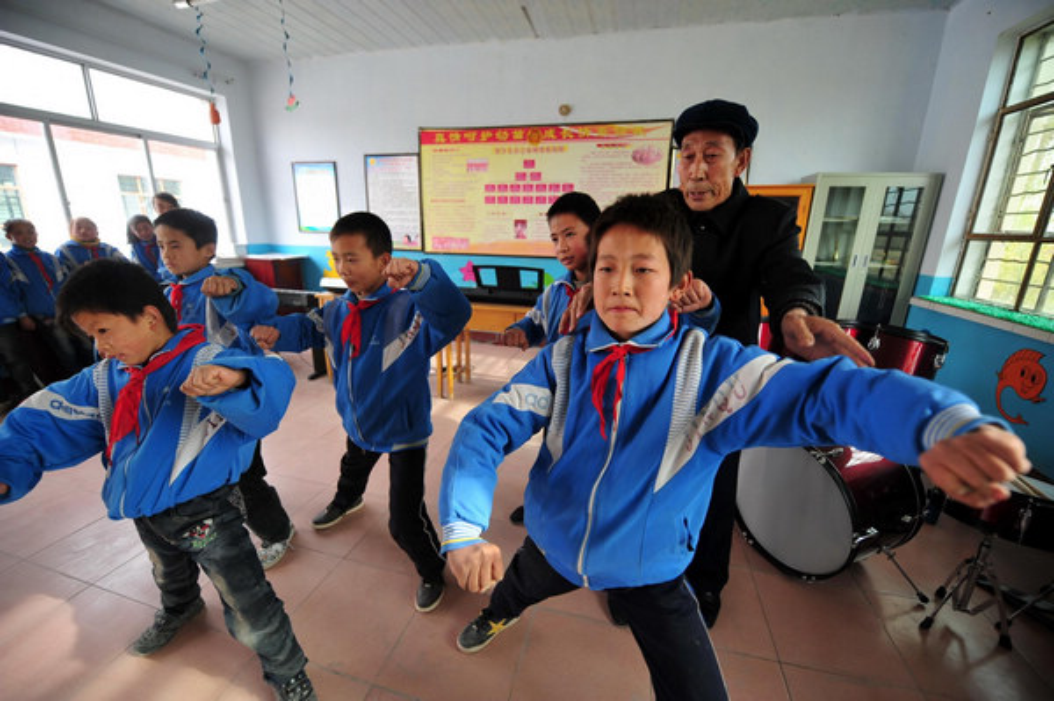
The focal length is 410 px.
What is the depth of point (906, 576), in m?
1.622
